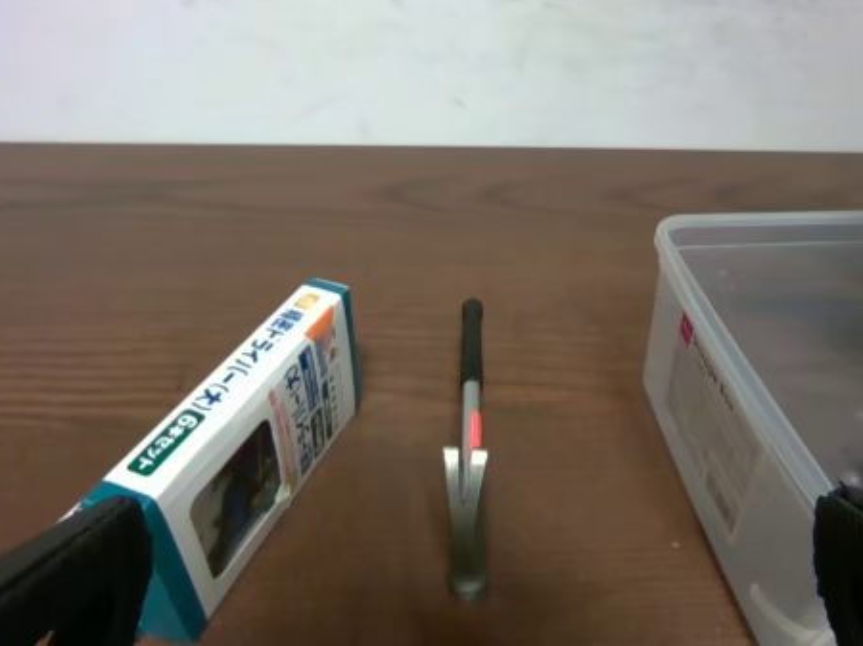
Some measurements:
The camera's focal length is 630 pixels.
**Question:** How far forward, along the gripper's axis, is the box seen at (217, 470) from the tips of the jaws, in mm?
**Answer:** Estimated 98 mm.

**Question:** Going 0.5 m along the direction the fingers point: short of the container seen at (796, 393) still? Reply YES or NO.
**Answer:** NO

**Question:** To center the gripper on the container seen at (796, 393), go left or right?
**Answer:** Right, judging by the image.

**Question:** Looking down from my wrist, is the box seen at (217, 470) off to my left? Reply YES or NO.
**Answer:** YES

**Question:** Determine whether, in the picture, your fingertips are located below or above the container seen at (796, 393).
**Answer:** In the picture, the fingertips are below the container seen at (796, 393).

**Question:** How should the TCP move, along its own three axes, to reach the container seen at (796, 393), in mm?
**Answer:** It's 165 mm right, 129 mm down and 222 mm forward.

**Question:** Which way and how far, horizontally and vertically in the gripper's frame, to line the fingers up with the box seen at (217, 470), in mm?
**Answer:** To center the box seen at (217, 470) on the tool axis, the gripper moves 100 mm left and 76 mm down.

